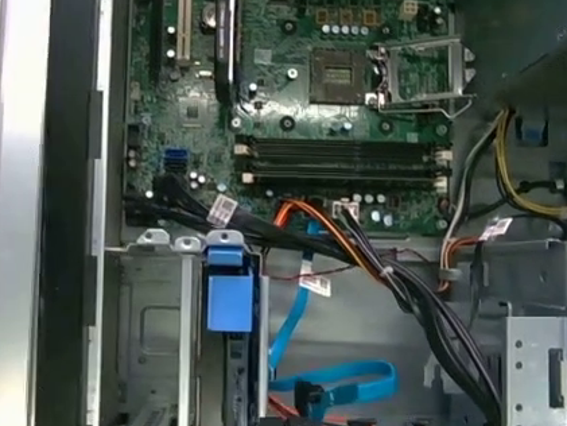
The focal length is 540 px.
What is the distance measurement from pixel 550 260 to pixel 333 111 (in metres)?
0.194

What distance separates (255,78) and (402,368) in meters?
0.252

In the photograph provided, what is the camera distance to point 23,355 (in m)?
0.395

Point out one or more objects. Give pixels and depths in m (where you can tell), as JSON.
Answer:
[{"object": "disk", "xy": [229, 379], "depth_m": 0.255}, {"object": "blue data cable", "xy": [329, 376]}]

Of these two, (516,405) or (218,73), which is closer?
(516,405)

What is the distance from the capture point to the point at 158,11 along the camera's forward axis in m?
0.405

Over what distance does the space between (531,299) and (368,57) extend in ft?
0.714

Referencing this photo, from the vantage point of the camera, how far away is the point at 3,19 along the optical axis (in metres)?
0.419

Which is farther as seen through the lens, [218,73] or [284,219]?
[284,219]

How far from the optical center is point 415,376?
0.418 meters

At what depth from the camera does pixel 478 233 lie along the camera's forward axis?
0.423 m

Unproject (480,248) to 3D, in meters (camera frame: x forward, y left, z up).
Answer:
(0.349, -0.126, -0.023)

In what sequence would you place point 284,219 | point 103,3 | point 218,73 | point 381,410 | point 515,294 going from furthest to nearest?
point 381,410
point 284,219
point 218,73
point 515,294
point 103,3

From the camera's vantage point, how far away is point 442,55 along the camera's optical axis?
1.397 feet

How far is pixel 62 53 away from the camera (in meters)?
0.241

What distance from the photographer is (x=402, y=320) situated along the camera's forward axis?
1.389 feet

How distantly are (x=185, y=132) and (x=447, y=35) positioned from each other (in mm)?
207

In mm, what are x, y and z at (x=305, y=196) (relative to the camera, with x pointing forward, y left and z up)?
(398, -15, 12)
